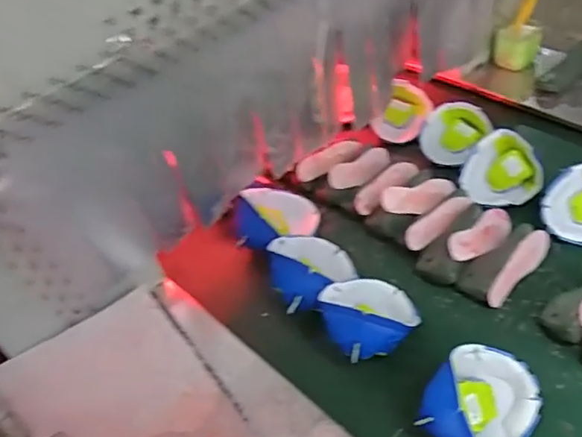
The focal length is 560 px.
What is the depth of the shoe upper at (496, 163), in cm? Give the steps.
Opposite edges: (459, 175), (543, 175)
Real size ≈ 14.8 cm
Apparent size = 543 − 459 = 84 px
Distance from the camera = focal length × real size ÷ apparent size = 560 × 14.8 ÷ 84 = 98.7 cm
